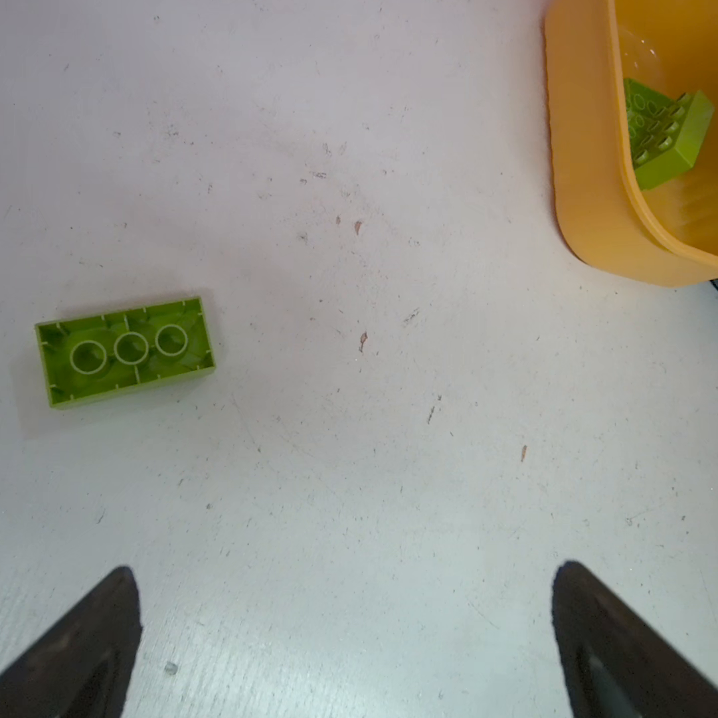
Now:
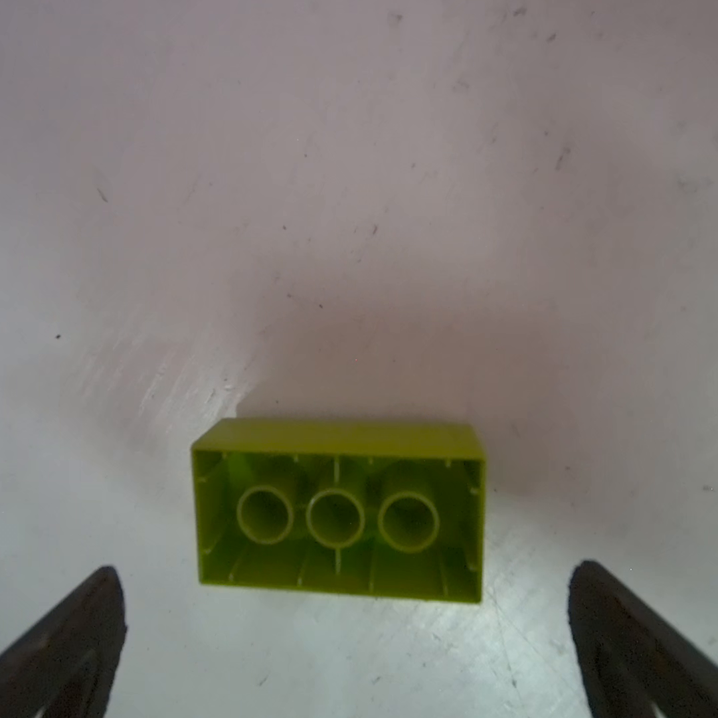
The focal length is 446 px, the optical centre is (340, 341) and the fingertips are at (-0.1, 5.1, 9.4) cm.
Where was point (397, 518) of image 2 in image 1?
[165, 340]
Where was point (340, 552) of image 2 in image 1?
[137, 367]
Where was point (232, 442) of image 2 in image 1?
[62, 318]
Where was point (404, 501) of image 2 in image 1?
[167, 330]
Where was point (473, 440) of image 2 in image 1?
[196, 301]
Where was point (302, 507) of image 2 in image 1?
[111, 346]
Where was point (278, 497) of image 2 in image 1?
[95, 344]
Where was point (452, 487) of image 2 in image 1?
[191, 323]
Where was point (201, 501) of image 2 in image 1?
[46, 358]
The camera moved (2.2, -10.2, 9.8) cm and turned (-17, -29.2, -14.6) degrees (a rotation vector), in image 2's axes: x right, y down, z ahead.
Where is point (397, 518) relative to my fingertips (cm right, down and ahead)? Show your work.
In image 1: (165, 340)
Lens distortion: small
Without the rotation = (165, 340) rotated by (17, 29.2, 14.6) degrees = (421, 191)
Disparity in y = 191 - 518 = -327 px
Pixels from centre = 191 - 341 = -150 px
Depth = (focal length × move down - pixels from centre × move ahead) / disparity = (446 × (-10.2) - (-150) × 9.8) / (-327) = (-4549.2 - (-1470)) / (-327) = -3079.2 / (-327) = 9.4 cm
Right of the camera ≈ 1.2 cm
Down from the camera ≈ 3.5 cm
Offset = (right, down, depth) - fingertips = (1.2, 3.5, 9.4) - (-0.1, 5.1, 9.4) = (1.3, -1.6, 0.0) cm
Between the fingers? maybe
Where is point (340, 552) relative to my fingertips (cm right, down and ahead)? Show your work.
In image 1: (137, 367)
Lens distortion: small
Without the rotation = (137, 367) rotated by (17, 29.2, 14.6) degrees = (390, 213)
Disparity in y = 213 - 552 = -339 px
Pixels from centre = 213 - 341 = -128 px
Depth = (focal length × move down - pixels from centre × move ahead) / disparity = (446 × (-10.2) - (-128) × 9.8) / (-339) = (-4549.2 - (-1254.4)) / (-339) = -3294.8 / (-339) = 9.7 cm
Right of the camera ≈ 0.0 cm
Down from the camera ≈ 4.3 cm
Offset = (right, down, depth) - fingertips = (0.0, 4.3, 9.7) - (-0.1, 5.1, 9.4) = (0.1, -0.8, 0.3) cm
Between the fingers? maybe
